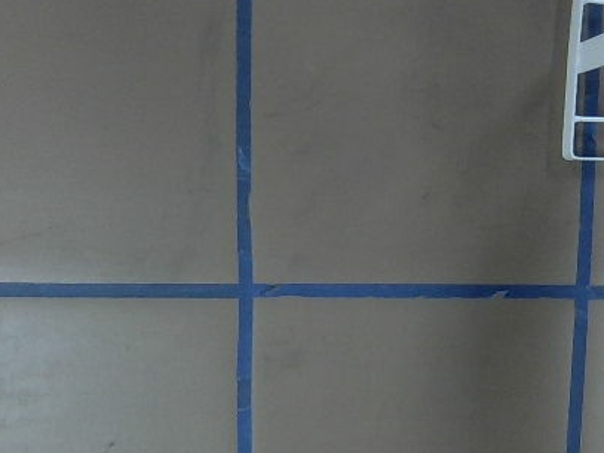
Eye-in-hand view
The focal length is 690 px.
> Estimate the distance from the camera to pixel 48,3. Report lengths in centimeters. A rough figure will do.
45
> From the camera, how far is pixel 202,80? Report lengths in centimeters. A rough figure will do.
46
> Estimate the distance from the camera to pixel 575,450. Report lengths in centimeters. A rough figure will do.
50
> From where this photo was taken, how far away is pixel 440,12? Report lengths in centimeters. A rough figure will do.
47
